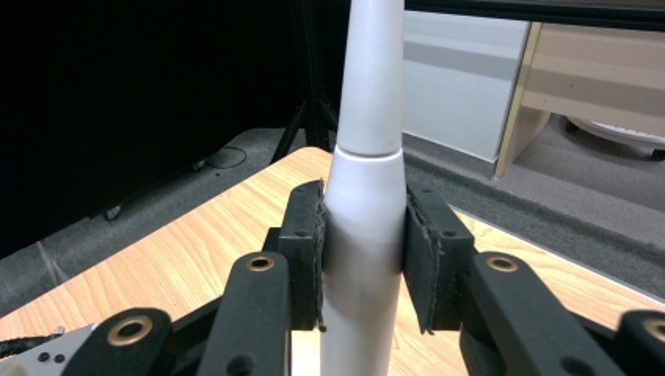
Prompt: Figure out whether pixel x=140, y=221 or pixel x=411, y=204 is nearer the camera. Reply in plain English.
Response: The nearer one is pixel x=411, y=204.

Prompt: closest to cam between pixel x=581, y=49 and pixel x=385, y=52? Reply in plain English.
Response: Should be pixel x=385, y=52.

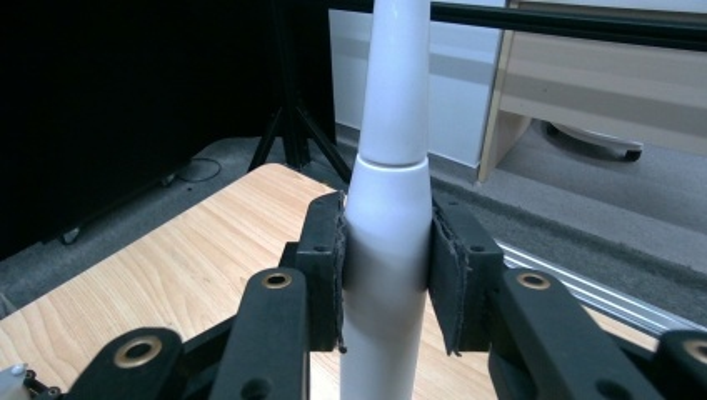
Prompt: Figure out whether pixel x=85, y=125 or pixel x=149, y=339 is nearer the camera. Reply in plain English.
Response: The nearer one is pixel x=149, y=339.

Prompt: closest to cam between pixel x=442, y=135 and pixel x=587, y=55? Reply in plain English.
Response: Should be pixel x=587, y=55.

